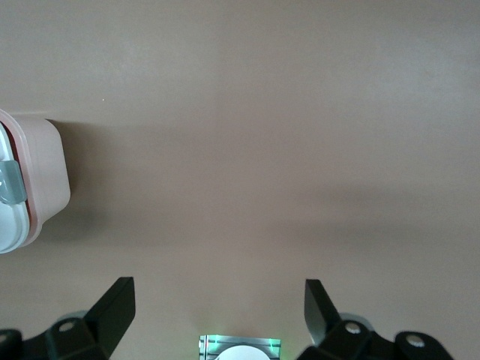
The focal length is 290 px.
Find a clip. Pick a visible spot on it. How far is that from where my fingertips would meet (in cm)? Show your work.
Where the fingertips would meet: pixel (222, 286), depth ≈ 16.4 cm
Clip: pixel (11, 184), depth ≈ 42.7 cm
Ahead = object depth - fingertip depth = 42.7 - 16.4 = 26.3 cm
Right of the fingertips ≈ -33.1 cm
Down from the fingertips ≈ -5.5 cm
Distance = √(ahead² + right² + down²) = √(26.3² + (-33.1)² + (-5.5)²) = 42.6 cm
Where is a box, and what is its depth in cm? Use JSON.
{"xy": [41, 180], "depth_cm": 47.5}
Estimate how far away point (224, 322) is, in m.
0.674
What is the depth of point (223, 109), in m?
0.566
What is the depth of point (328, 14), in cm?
52.5
